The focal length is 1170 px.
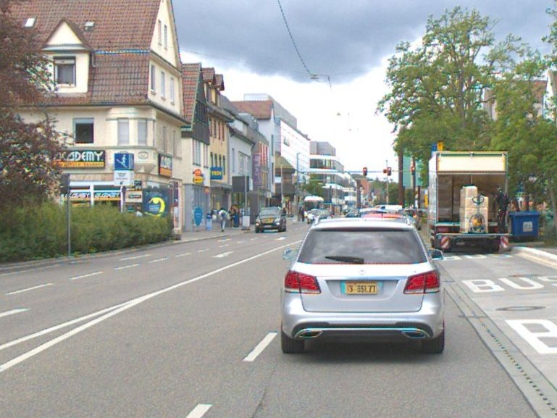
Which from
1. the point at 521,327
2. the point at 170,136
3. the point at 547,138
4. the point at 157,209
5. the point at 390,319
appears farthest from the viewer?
the point at 170,136

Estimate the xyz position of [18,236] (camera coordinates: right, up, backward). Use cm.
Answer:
(-835, -85, -3844)

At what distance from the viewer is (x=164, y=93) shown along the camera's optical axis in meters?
72.6

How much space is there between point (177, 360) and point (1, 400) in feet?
9.55

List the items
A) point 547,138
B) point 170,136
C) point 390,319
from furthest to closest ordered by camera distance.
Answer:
point 170,136 → point 547,138 → point 390,319

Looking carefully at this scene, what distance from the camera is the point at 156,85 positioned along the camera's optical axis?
229 feet

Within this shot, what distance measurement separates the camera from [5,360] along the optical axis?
12397 millimetres

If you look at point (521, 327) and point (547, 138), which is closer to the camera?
point (521, 327)

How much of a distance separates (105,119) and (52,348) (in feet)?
176

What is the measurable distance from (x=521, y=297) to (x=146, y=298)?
663 cm

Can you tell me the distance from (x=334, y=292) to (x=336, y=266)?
244 millimetres

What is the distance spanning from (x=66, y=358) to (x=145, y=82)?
5483cm

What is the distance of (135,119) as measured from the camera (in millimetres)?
65901

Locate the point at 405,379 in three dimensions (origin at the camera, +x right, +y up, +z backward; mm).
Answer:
(1189, -1519, -10816)

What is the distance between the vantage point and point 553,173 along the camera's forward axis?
46.1 metres

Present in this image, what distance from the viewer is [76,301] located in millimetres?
20679

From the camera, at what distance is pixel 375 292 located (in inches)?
469

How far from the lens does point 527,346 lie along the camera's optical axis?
13.3 meters

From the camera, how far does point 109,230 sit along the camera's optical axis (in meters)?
45.3

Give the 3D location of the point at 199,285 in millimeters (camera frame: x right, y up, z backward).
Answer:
(-1600, -1497, -24013)

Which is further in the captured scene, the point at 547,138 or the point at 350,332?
the point at 547,138

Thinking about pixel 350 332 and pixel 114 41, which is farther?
pixel 114 41

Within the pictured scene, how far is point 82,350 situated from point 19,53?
70.8 feet
